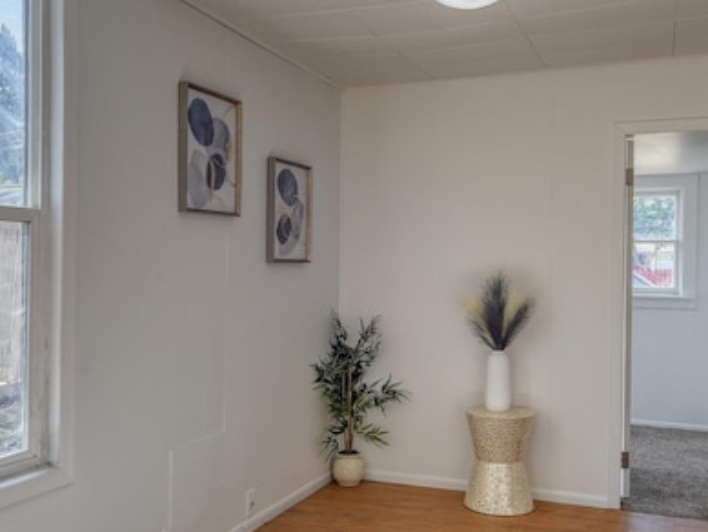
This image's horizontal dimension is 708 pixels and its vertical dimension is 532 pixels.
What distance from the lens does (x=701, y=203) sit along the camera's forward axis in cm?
604

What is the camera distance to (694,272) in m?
6.03

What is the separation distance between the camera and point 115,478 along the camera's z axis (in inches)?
105

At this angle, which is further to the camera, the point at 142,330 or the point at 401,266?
the point at 401,266

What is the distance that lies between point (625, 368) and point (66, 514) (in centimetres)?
281

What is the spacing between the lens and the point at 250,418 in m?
3.53

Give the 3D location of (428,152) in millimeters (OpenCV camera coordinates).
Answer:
(433, -657, 4330)

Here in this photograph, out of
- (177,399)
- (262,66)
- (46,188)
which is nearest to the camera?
(46,188)

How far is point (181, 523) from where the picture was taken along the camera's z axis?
3.01 meters

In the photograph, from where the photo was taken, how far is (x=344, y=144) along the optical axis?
4506 mm

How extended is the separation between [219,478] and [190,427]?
0.34 m

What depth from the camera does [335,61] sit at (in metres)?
3.93

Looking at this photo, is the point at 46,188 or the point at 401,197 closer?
the point at 46,188

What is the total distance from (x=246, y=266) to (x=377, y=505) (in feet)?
4.83

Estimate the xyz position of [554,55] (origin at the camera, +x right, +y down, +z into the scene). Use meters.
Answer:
(1.01, -1.06, 3.78)

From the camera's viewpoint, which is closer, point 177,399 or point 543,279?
point 177,399

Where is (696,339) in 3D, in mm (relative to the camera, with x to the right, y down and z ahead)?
(2737, 590, 5949)

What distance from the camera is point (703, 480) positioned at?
4455 millimetres

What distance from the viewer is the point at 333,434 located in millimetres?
4332

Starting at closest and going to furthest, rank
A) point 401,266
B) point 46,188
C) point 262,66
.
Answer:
point 46,188
point 262,66
point 401,266

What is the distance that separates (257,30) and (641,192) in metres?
4.03

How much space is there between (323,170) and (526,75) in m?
1.24

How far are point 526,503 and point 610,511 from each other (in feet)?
1.49
